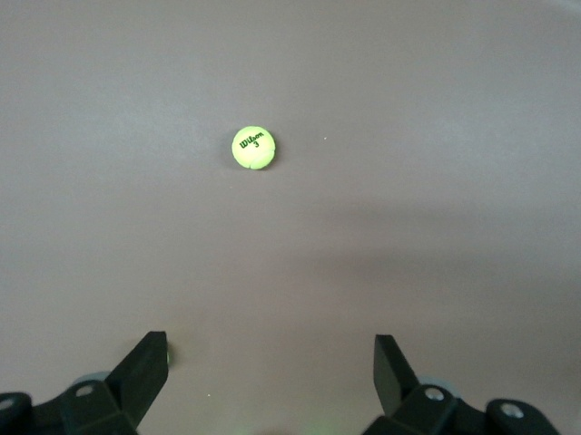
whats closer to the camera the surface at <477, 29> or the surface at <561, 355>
surface at <477, 29>

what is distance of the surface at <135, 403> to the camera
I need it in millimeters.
126

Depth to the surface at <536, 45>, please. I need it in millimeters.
598

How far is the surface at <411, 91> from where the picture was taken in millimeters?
600

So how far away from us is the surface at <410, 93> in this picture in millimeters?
601

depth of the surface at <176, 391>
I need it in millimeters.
667

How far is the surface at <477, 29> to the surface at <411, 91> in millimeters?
148

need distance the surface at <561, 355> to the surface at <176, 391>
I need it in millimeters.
758

